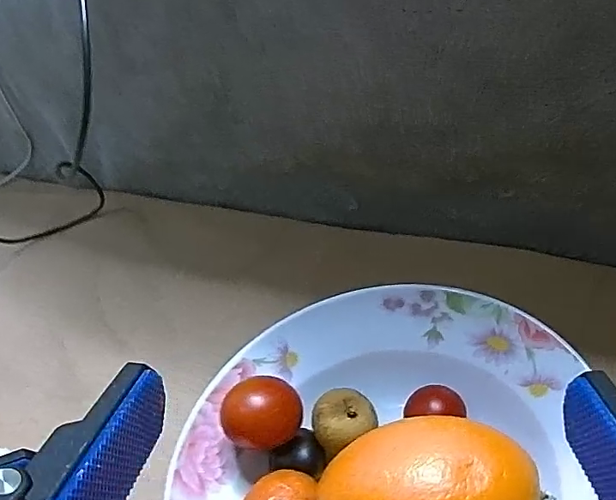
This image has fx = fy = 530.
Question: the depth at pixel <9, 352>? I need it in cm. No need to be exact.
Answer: 32

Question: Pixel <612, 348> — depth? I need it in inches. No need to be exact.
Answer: 8

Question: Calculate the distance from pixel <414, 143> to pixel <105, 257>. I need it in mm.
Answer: 229

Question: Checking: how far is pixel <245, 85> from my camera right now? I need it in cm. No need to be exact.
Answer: 23

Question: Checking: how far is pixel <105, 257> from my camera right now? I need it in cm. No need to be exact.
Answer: 34

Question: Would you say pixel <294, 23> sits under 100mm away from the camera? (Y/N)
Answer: N

